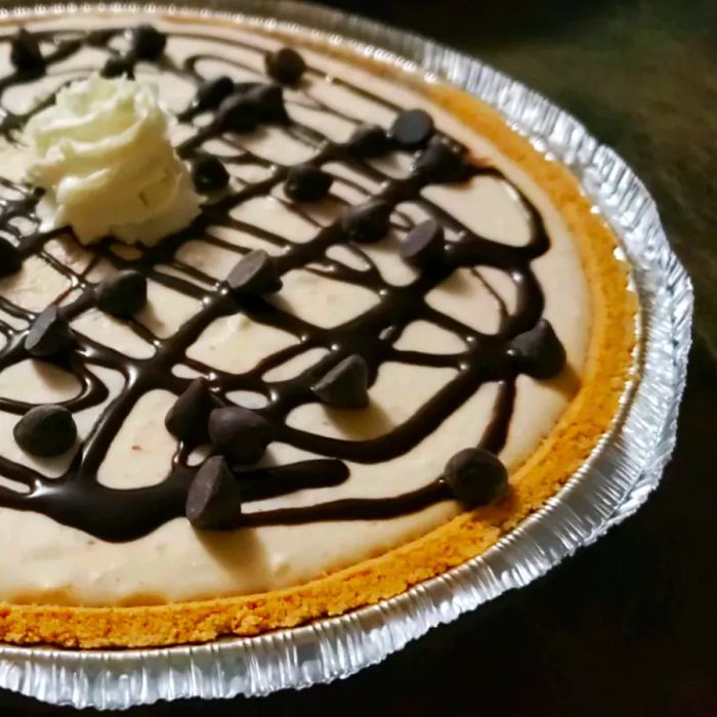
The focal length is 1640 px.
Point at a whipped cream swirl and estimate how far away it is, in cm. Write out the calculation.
Pixel: (109, 163)
Edge pixels: (57, 93), (166, 235)
Size in pixels = sqrt((166 - 57)^2 + (235 - 93)^2) = 179 px
True size: about 3.5 cm
Depth = focal length * true size / size in pixels = 1640 * 3.5 / 179 = 32.1 cm
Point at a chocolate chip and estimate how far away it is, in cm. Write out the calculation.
Pixel: (214, 497)
Edge pixels: (214, 456), (214, 530)
Size in pixels = 530 - 456 = 74 px
True size: about 1.2 cm
Depth = focal length * true size / size in pixels = 1640 * 1.2 / 74 = 26.6 cm
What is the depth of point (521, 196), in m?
0.346
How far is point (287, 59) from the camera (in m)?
0.372
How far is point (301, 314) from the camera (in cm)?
30.7
